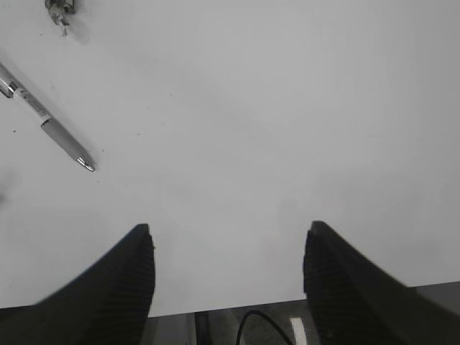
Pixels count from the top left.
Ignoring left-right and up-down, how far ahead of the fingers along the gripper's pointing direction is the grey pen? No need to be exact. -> 19 centimeters
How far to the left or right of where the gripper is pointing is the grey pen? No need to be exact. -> 17 centimeters left
